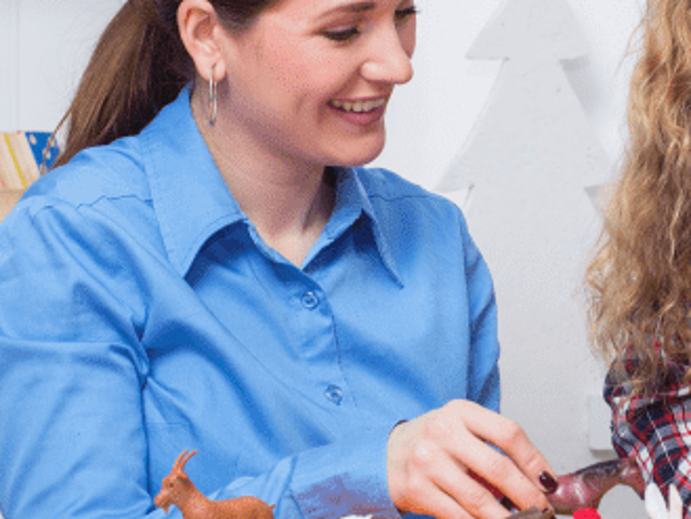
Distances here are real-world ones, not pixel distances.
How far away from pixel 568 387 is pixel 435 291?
0.71 m

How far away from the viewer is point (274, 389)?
3.55 ft

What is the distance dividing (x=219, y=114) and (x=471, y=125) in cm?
77

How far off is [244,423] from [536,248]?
0.81 m

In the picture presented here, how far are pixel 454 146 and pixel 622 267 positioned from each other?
66 cm

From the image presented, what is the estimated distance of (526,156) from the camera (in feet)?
5.84

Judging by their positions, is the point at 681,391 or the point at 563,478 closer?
the point at 563,478

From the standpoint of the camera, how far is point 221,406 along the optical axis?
3.54 ft

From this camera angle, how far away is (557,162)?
178 cm

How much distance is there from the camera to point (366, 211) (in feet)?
3.76

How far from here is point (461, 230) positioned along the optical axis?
127cm

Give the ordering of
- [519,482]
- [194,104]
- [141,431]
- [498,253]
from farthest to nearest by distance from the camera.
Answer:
[498,253]
[194,104]
[141,431]
[519,482]

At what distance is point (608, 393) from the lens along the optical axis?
1.29 m

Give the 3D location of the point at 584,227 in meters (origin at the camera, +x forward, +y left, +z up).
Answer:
(1.80, -0.32, 0.04)

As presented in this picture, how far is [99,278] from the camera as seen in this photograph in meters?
1.02

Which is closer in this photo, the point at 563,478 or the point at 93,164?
the point at 563,478

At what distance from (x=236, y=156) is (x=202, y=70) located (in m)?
0.08

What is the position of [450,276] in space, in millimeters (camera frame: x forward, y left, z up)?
(1213, -94, -15)

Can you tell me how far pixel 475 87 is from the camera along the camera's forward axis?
6.11ft

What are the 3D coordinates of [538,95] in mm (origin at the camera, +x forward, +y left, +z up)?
(1762, -254, 217)

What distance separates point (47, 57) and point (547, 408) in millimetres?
846

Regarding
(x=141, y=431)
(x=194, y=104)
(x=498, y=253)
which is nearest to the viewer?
(x=141, y=431)
